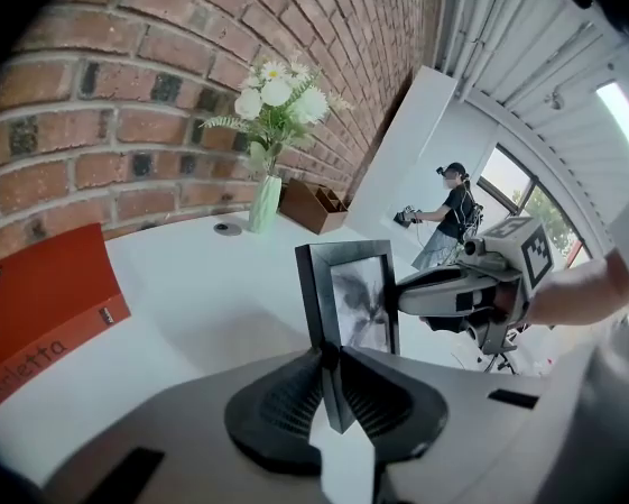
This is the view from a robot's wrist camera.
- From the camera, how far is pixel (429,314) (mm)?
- about 138 mm
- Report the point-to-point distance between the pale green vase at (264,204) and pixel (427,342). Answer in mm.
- about 430 mm
